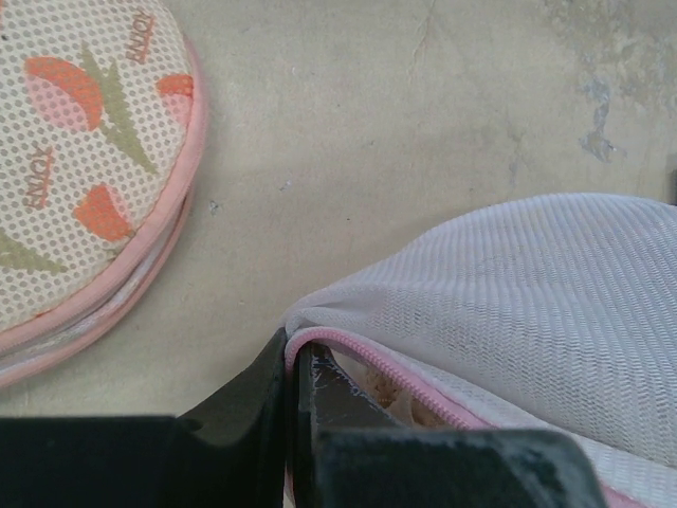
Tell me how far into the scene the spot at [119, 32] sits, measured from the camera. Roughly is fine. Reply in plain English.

The range from the camera to the spot at [119, 32] is 6 inches.

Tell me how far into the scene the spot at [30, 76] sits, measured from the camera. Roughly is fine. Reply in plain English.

The range from the camera to the spot at [30, 76] is 6 inches.

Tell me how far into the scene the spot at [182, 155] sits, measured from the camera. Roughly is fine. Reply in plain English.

The range from the camera to the spot at [182, 155] is 7 inches.

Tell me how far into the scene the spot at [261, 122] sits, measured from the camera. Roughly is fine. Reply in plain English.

The range from the camera to the spot at [261, 122] is 9 inches.

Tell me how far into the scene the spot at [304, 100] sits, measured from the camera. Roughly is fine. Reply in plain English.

The range from the camera to the spot at [304, 100] is 9 inches.

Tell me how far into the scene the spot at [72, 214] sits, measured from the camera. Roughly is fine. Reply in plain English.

The range from the camera to the spot at [72, 214] is 6 inches.

